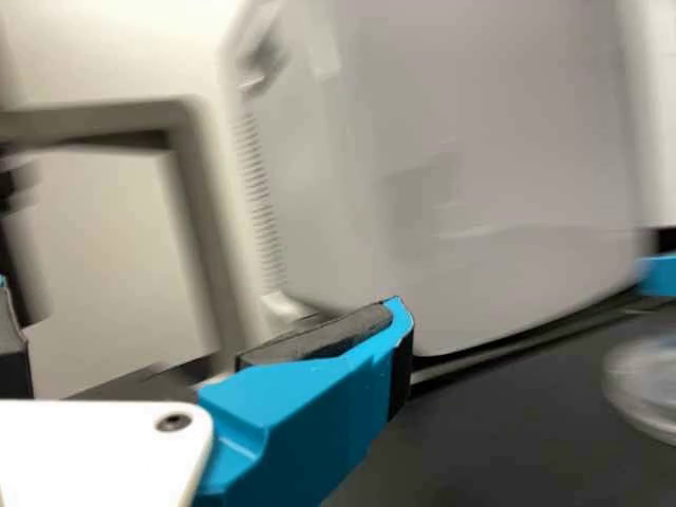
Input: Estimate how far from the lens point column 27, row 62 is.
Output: 43.3 cm
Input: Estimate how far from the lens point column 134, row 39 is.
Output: 46.5 cm
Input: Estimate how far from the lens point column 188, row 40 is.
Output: 48.2 cm
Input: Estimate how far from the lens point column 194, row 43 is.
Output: 48.3 cm
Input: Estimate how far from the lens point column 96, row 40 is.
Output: 45.4 cm
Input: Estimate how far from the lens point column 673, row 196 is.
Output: 42.6 cm
